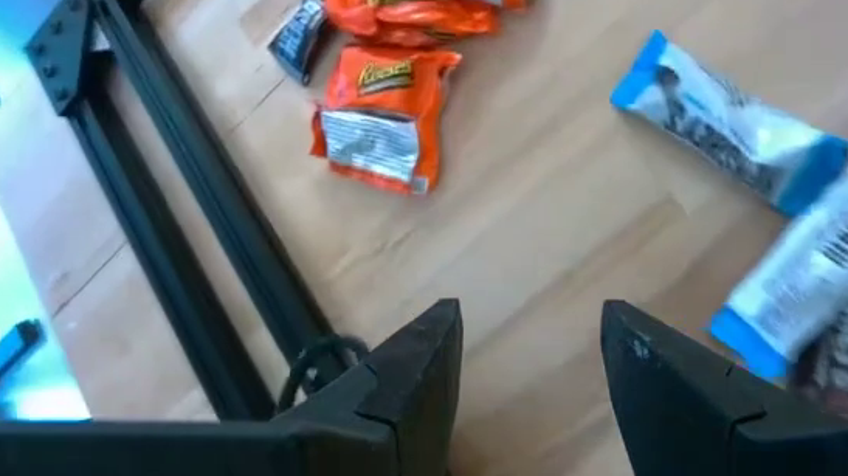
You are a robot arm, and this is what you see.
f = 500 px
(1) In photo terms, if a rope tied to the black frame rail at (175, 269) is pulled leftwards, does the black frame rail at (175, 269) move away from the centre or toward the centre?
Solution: Away from the centre.
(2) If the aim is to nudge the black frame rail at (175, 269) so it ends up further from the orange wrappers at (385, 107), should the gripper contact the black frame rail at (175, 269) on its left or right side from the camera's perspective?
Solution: Right.
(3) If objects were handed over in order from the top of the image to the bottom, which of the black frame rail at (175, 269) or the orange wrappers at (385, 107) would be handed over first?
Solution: The orange wrappers.
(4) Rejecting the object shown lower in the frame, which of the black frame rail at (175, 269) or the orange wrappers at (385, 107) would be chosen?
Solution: The orange wrappers.
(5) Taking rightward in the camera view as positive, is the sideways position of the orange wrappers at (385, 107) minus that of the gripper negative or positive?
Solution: Negative.
